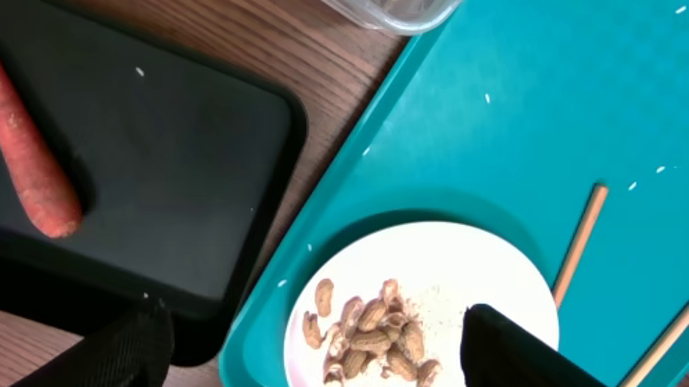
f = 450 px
1. Should the hand be moved left or right to match up with the chopstick at (670,336)?
Right
2. Quick check: fingertips to the chopstick at (670,336), along the approach axis, how far? Answer in metres.
0.167m
3. Which way, up or down in its own camera frame, should the end effector shift to point directly at the chopstick at (670,336)?
Down
